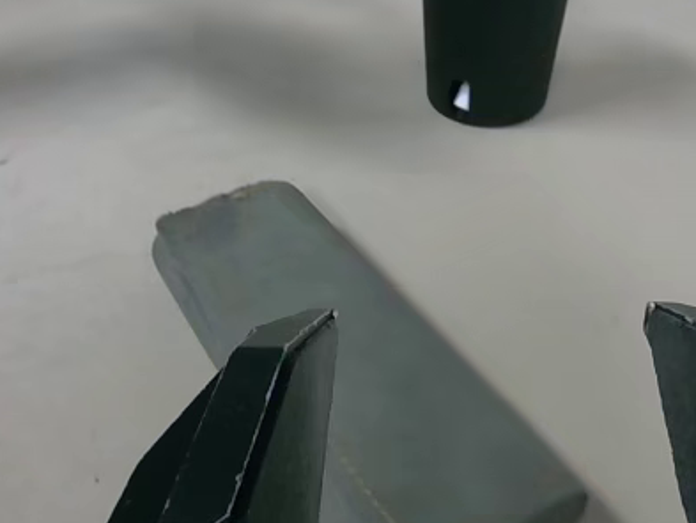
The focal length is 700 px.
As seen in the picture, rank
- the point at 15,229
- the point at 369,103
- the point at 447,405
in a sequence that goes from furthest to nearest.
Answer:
1. the point at 369,103
2. the point at 15,229
3. the point at 447,405

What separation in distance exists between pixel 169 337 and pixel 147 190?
0.081 metres

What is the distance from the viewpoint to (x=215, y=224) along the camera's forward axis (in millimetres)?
229

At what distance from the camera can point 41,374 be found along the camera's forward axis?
0.225 metres

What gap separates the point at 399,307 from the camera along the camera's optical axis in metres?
0.201

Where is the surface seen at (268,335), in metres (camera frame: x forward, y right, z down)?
(0.087, -0.010, 0.009)

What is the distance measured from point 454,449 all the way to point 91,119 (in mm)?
246

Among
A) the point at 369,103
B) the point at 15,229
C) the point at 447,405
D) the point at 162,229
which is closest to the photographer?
the point at 447,405

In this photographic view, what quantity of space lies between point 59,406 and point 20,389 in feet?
0.053

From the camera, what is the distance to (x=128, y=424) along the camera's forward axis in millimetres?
208

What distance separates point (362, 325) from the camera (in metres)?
0.195

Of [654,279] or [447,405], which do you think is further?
[654,279]

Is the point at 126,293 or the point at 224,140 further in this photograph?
the point at 224,140

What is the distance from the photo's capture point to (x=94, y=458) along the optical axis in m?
0.201

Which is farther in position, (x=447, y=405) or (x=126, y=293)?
(x=126, y=293)

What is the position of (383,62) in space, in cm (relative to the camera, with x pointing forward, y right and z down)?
(35.7, 1.9, -10.2)

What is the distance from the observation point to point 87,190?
29.1 centimetres

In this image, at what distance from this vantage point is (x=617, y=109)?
317 millimetres

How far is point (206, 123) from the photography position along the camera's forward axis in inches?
12.77

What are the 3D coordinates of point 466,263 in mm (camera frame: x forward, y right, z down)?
(246, 42, 1)

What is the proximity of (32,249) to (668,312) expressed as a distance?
237 mm

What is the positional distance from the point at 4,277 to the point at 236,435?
219 millimetres

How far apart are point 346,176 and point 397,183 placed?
0.022 m
